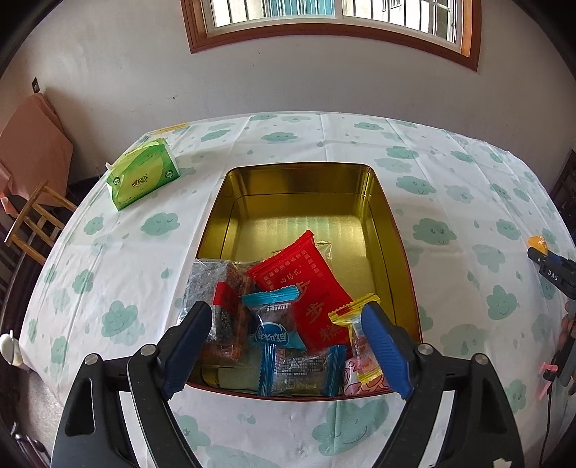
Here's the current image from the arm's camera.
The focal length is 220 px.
Input: Tell me the distance from the viewpoint to the spot at pixel x=190, y=251. (in centimetres) Digits only.
Output: 24.6
Input: Depth of the spot at pixel x=310, y=108 from the viewer (centimetres)? Digits only.
Output: 100.2
Input: Report the depth value at the spot at pixel x=281, y=241. (in centimetres) Digits only.
Output: 24.5
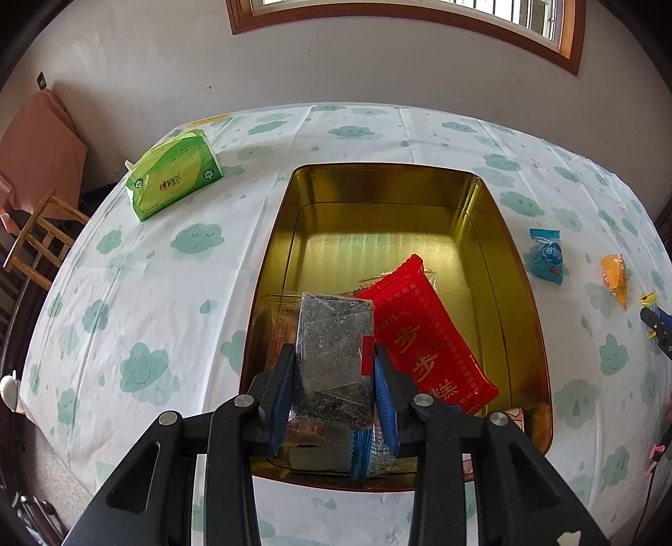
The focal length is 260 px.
Input: Tell me the distance from the viewpoint to the spot at pixel x=377, y=404. (in centimetres) Digits only.
Output: 9.8
Input: Depth of the spot at pixel x=217, y=258 from the viewer (centimetres)? Digits only.
Output: 22.9
Input: Report the depth value at the spot at pixel x=228, y=295. (in centimetres) Digits only.
Output: 20.7
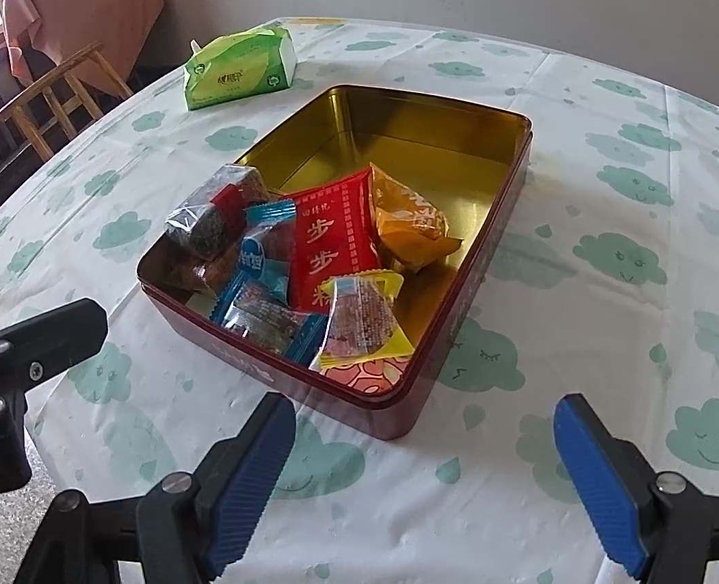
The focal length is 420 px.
Input: Tell me the distance from the viewpoint to the spot at pixel x=507, y=152. (in centimetres) Digits only.
Output: 29.7
Input: Depth of the spot at pixel x=613, y=298 from the viewer (centimetres)? Digits only.
Output: 22.2
Input: Report the depth value at the spot at pixel x=664, y=22. (in centimetres) Digits only.
Output: 70.0
